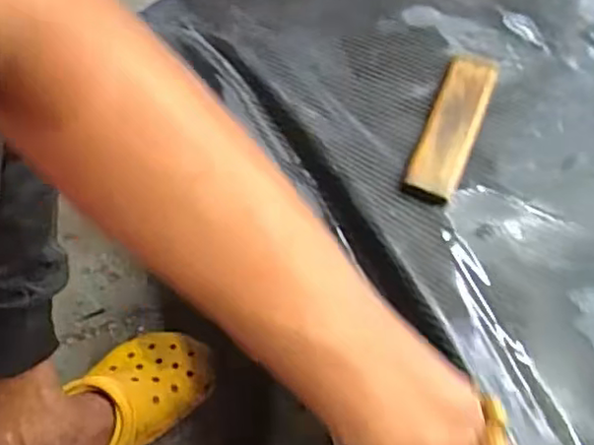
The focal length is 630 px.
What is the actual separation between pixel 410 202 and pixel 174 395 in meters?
0.341

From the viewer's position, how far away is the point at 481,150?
1.654 feet

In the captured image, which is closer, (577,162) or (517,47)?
(577,162)

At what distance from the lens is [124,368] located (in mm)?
666

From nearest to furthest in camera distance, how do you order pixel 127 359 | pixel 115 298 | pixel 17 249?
pixel 17 249 → pixel 127 359 → pixel 115 298

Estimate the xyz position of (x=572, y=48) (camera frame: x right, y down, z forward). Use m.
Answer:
(0.245, -0.155, 0.568)

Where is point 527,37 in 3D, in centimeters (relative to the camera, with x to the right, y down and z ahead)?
(20.7, -16.6, 57.1)

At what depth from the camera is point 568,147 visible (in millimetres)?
506

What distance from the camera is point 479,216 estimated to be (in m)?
0.466

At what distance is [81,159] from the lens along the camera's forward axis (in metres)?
0.237

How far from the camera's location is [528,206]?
471mm

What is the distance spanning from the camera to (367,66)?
0.558 meters

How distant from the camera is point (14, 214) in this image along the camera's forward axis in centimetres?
45.6

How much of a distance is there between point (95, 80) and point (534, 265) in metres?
0.335

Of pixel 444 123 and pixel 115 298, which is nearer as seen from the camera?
pixel 444 123

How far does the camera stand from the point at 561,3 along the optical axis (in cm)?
60.9

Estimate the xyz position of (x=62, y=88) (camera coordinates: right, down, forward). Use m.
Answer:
(-0.083, -0.048, 0.220)

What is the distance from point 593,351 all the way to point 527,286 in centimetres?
5.7

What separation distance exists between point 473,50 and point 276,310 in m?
0.402

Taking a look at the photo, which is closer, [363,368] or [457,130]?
[363,368]

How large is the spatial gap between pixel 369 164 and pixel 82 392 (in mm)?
359

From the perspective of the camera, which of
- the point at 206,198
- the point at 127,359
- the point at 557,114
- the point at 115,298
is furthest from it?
the point at 115,298

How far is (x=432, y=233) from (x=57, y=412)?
365 millimetres
